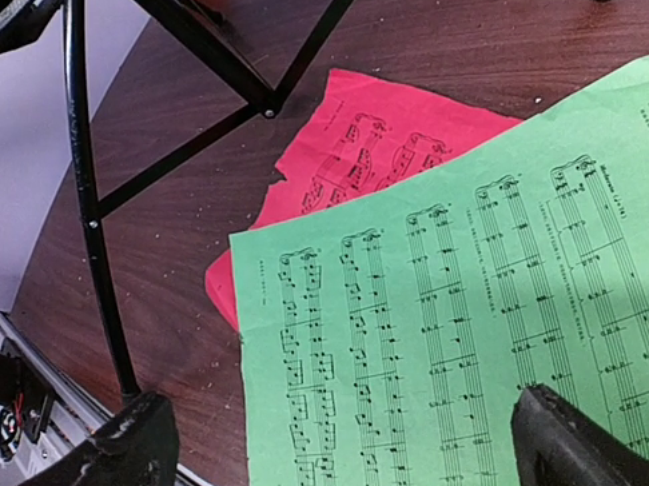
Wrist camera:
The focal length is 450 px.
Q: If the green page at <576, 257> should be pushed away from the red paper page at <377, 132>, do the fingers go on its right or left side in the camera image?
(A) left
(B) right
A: A
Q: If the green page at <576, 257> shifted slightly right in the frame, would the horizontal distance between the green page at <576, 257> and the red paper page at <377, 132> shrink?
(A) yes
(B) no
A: B
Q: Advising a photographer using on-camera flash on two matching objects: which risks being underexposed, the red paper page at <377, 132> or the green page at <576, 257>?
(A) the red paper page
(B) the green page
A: A
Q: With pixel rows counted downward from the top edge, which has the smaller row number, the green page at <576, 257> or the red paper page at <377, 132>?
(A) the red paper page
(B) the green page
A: A
